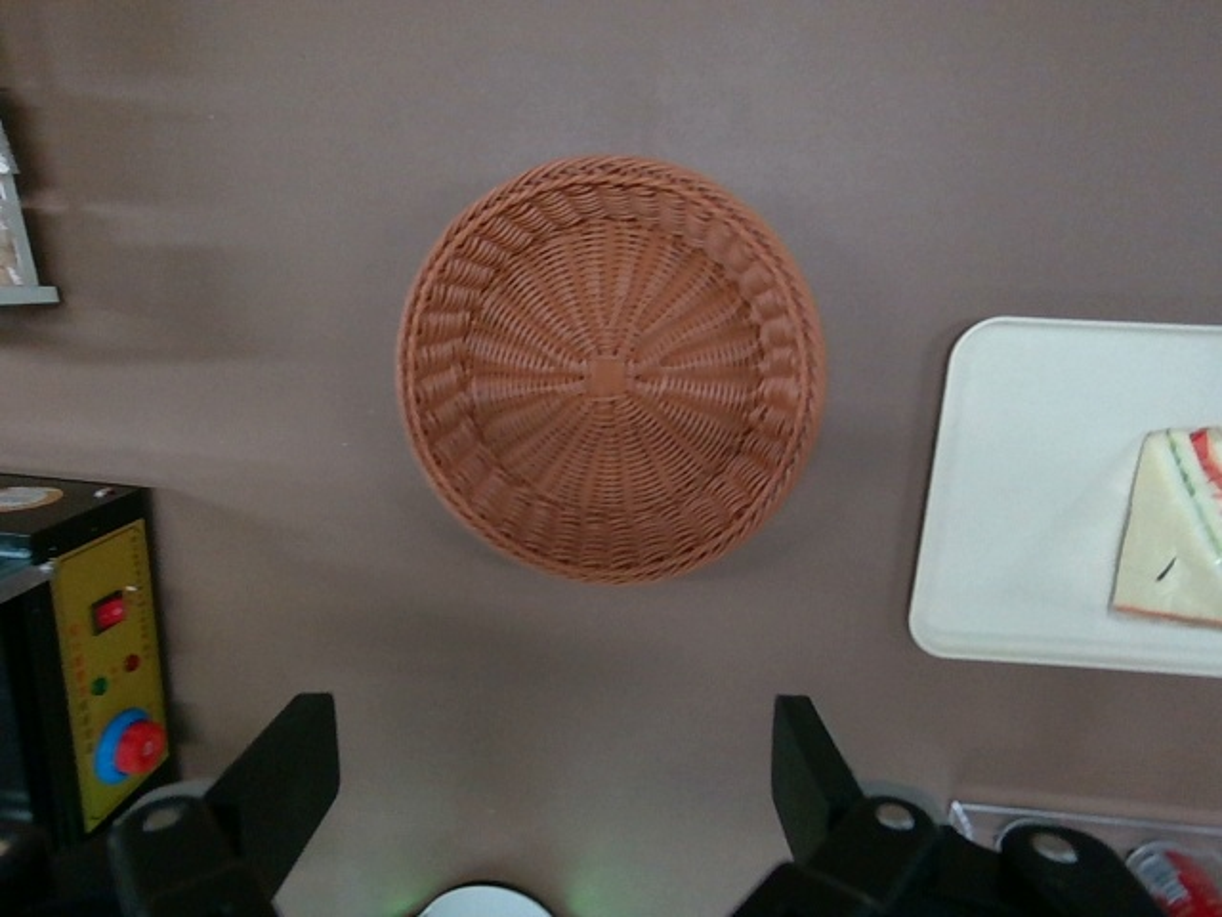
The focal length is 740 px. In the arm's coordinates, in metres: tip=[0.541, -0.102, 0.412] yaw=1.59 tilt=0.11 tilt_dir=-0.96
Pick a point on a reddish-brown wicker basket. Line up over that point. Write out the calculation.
Reddish-brown wicker basket: at (613, 371)
Spot straight below the gripper: (647, 415)
Offset right in the picture ≈ -0.024 m
Offset up in the picture ≈ 0.033 m
Picture right, in the arm's axes = (cos(yaw), sin(yaw)) = (cos(1.59), sin(1.59)) = (-0.019, 1.000)
Picture up, in the arm's axes = (-sin(yaw), cos(yaw)) = (-1.000, -0.019)
Move = offset right · picture right + offset up · picture up = -0.024 · (-0.019, 1.000) + 0.033 · (-1.000, -0.019) = (-0.033, -0.025) m
Target = tip + move = (0.541, -0.102) + (-0.033, -0.025) = (0.508, -0.127) m
Length of the move = √((-0.033)² + (-0.025)²) = 0.041 m
Lined up before the move (within 0.02 m)? 0.041 ≥ 0.02, so no
